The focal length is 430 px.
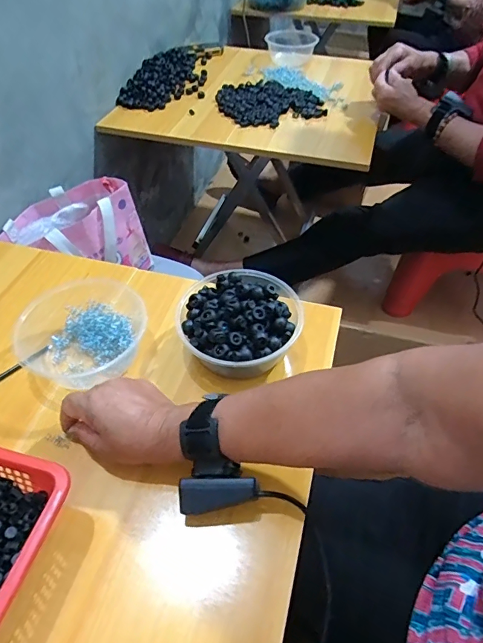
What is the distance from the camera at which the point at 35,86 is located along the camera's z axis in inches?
29.97

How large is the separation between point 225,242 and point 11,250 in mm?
868

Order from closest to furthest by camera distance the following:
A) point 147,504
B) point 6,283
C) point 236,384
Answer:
1. point 147,504
2. point 236,384
3. point 6,283

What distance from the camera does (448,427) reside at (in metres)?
0.263

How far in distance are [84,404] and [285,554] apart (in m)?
0.223

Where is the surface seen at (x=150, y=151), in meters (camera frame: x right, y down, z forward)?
(-0.256, -0.477, 1.201)

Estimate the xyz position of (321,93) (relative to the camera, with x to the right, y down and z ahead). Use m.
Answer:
(0.188, -0.538, 1.011)

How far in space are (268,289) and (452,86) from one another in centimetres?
82.5

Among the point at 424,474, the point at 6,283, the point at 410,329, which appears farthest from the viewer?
the point at 410,329

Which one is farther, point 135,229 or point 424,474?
point 135,229

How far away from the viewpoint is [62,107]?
2.750 feet

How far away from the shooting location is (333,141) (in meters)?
0.881

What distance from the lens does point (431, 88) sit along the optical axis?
38.97 inches

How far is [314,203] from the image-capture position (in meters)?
1.520

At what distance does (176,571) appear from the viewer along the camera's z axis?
369 mm

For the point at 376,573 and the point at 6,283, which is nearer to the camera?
the point at 376,573

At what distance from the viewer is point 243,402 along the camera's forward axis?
0.361 meters

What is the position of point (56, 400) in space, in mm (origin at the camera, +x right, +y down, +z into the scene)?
(-206, 89, 477)

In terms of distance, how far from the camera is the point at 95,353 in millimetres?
511

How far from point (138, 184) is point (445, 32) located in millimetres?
1280

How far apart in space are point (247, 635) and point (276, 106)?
957mm

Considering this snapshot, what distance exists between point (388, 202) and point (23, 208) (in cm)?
76.2

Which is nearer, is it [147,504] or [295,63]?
[147,504]
